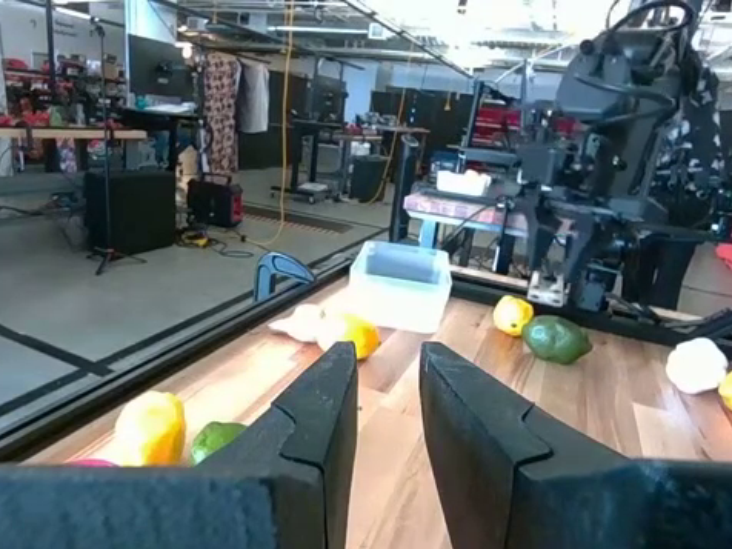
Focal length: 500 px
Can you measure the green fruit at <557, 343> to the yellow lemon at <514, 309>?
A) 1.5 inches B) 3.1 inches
B) 3.1 inches
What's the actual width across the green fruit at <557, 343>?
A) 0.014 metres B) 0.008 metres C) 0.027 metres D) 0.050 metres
D) 0.050 metres
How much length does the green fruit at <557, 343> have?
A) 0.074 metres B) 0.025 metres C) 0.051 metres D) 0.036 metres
A) 0.074 metres
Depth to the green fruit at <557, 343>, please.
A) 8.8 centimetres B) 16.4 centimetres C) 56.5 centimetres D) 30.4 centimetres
C) 56.5 centimetres
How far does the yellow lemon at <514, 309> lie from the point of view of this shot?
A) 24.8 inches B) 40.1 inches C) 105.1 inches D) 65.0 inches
A) 24.8 inches
